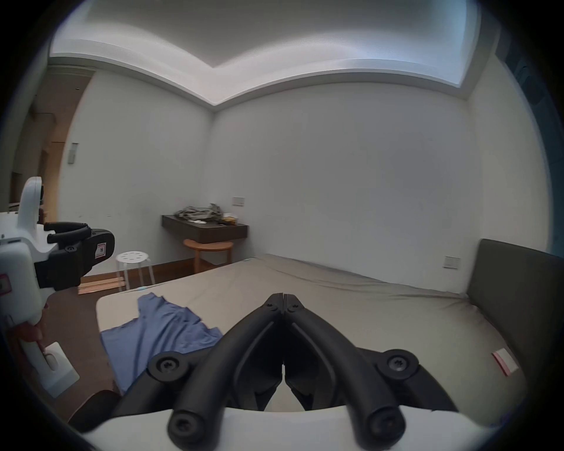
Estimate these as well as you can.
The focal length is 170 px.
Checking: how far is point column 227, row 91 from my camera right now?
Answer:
5.7 feet
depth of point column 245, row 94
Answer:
5.4 feet
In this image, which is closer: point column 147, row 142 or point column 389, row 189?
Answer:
point column 389, row 189
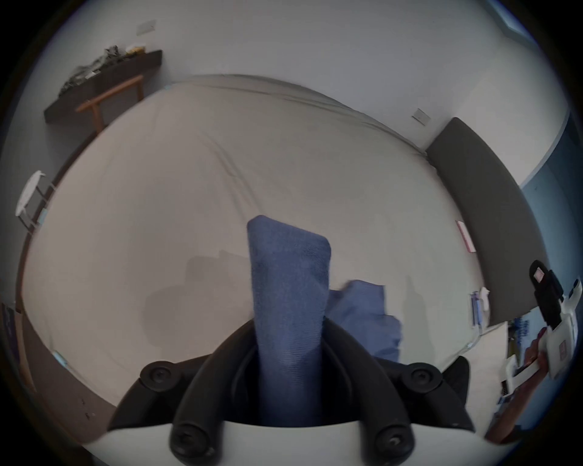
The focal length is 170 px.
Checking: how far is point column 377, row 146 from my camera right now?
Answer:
2.4 feet
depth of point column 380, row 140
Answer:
2.6 feet
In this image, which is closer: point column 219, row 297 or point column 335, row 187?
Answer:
point column 219, row 297
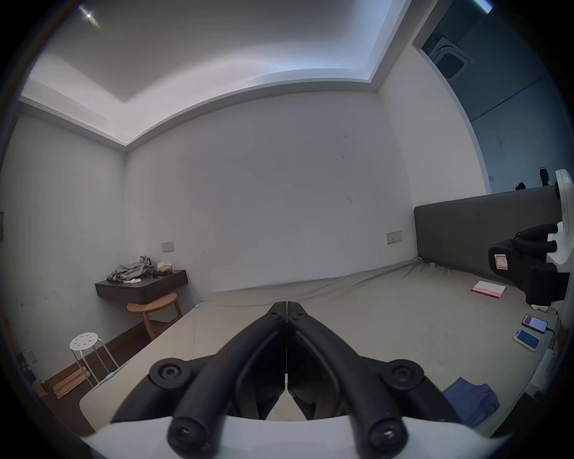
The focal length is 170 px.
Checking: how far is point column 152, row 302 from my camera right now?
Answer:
3.0 feet
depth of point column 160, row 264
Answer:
4.2 feet
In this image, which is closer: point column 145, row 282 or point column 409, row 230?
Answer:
point column 145, row 282
